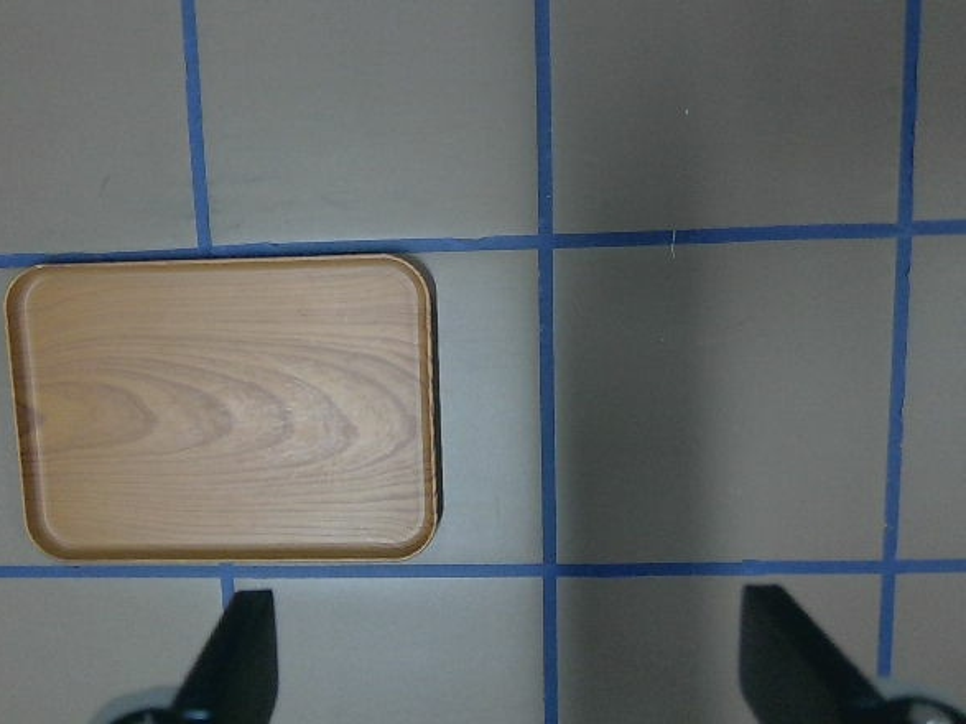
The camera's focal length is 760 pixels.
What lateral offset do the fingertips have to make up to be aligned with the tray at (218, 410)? 178 millimeters to the left.
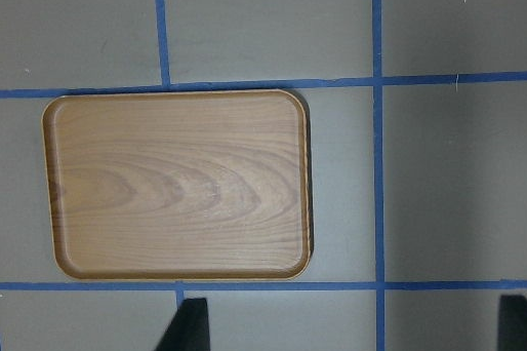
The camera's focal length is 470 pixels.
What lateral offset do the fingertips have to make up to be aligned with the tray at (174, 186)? 176 millimeters to the left.
